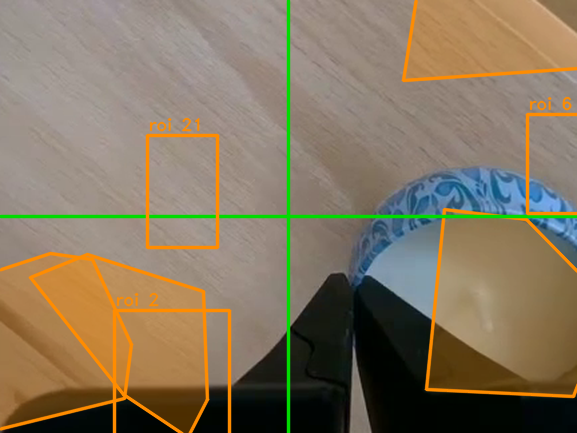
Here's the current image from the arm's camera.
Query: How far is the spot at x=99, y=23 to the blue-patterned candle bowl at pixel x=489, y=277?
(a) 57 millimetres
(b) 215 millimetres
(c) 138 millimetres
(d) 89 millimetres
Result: (c) 138 millimetres
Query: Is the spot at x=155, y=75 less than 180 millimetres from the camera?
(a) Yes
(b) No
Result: (a) Yes
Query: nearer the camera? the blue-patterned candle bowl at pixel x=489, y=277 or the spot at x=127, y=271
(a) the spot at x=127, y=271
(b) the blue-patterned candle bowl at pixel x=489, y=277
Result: (b) the blue-patterned candle bowl at pixel x=489, y=277
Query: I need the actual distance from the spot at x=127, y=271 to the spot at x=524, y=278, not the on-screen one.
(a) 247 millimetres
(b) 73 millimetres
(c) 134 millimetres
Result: (c) 134 millimetres
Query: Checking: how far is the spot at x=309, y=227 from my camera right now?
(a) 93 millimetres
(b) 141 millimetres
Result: (b) 141 millimetres
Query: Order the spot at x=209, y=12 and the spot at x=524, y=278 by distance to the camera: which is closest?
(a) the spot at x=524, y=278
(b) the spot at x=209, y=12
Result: (a) the spot at x=524, y=278
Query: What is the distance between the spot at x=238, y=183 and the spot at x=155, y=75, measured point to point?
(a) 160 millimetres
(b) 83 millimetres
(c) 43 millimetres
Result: (c) 43 millimetres
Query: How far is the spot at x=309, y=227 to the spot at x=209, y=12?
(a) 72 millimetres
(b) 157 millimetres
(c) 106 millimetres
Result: (a) 72 millimetres
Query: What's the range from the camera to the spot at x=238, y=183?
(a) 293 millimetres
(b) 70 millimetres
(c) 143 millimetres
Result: (c) 143 millimetres
